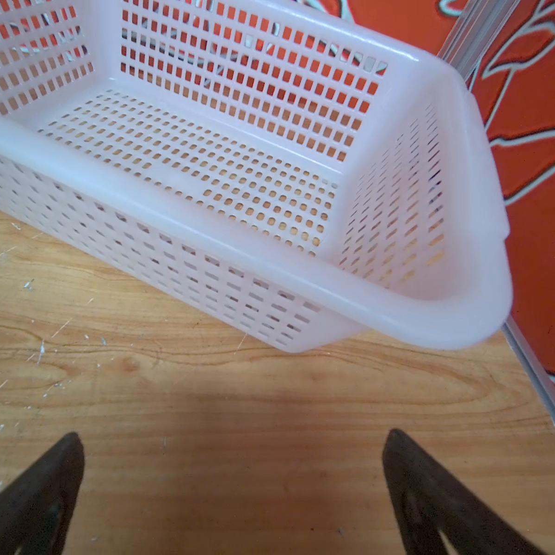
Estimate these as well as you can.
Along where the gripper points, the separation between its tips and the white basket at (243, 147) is 0.266 m.
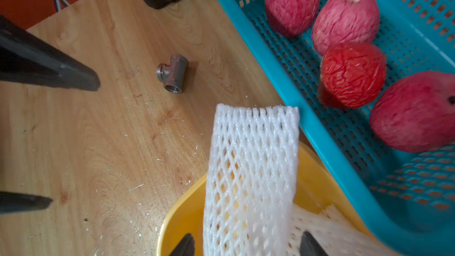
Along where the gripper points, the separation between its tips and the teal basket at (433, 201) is 0.040 m.
